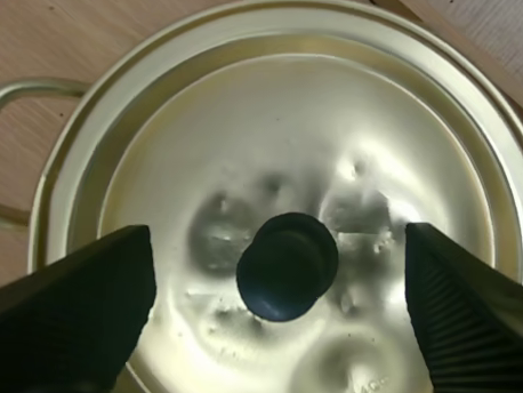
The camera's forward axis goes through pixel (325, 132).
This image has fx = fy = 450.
> Using the camera axes x right, y down, z forward, what are the x, y, z coordinates of the black knob in millimetres?
(-10, 35, 114)
